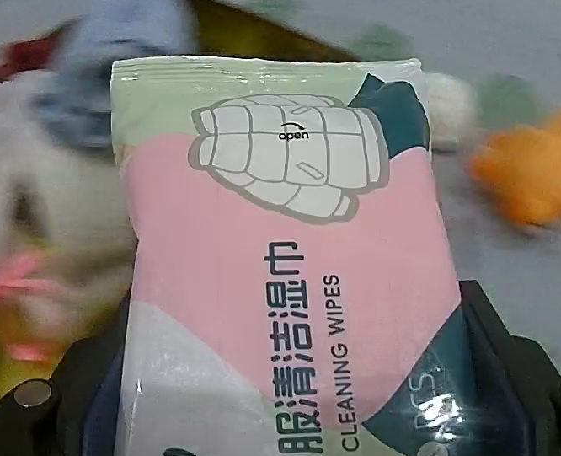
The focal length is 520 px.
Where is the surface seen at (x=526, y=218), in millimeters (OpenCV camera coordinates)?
(115, -2, 225)

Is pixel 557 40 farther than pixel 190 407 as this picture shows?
Yes

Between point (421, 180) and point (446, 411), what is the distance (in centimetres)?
5.2

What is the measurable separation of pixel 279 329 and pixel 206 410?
0.068ft

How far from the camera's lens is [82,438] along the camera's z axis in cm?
7.5

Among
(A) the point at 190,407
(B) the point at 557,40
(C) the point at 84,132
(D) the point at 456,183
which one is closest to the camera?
(A) the point at 190,407

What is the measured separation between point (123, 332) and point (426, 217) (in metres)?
0.068

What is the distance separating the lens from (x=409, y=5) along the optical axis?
360mm

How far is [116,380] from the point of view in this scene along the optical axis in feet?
0.292

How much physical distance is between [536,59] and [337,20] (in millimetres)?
148

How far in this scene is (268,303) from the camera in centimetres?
9.9

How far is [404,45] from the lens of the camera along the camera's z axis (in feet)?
1.090

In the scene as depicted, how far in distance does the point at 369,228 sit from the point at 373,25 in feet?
0.920

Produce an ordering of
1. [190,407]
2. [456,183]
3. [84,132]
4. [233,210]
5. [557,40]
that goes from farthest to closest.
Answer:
[557,40]
[456,183]
[84,132]
[233,210]
[190,407]

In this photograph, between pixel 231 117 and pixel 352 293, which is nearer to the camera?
pixel 352 293

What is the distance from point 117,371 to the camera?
0.090 m

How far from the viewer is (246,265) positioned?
103 mm

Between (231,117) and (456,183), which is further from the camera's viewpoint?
(456,183)

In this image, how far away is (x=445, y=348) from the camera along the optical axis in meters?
0.096

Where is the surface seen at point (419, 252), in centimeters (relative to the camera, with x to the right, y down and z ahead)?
(2.9, 0.6, 10.6)

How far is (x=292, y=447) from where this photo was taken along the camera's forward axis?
0.283ft

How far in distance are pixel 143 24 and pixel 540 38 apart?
290 millimetres

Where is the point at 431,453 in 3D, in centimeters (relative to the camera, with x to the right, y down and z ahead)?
(2.7, 4.2, 8.7)
